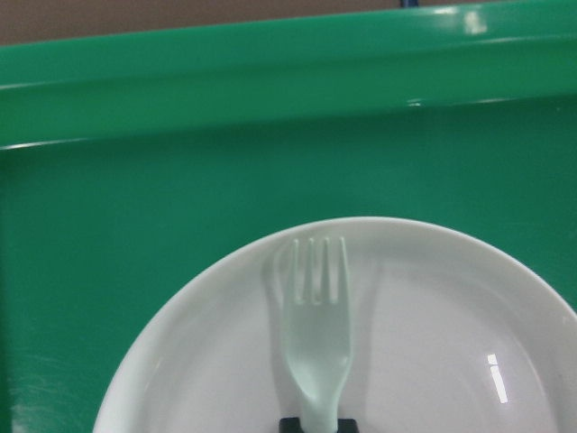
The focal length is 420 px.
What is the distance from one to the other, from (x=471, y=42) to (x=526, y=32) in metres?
0.019

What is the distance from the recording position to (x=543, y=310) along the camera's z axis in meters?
0.149

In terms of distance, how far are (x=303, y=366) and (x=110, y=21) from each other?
0.151 metres

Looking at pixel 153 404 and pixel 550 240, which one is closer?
pixel 153 404

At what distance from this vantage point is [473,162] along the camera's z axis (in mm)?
165

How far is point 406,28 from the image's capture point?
13.6 centimetres

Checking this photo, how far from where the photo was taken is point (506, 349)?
15.6 centimetres

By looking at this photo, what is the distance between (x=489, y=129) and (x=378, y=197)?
0.171ft

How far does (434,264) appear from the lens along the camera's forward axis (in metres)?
0.151

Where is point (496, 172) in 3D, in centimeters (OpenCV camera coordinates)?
(8.2, -1.8, 16.6)

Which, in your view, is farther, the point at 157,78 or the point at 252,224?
the point at 252,224

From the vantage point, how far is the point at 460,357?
0.155 meters

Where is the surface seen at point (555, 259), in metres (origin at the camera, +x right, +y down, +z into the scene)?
(0.106, 0.016, 0.166)

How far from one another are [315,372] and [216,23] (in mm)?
138

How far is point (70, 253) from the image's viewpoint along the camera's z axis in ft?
0.523

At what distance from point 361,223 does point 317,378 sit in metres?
0.057

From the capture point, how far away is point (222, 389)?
15.0cm

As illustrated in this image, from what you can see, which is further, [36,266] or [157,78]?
[36,266]

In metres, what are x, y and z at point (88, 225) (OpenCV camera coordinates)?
(-0.076, 0.003, 0.160)

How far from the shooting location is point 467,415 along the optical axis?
0.155 metres
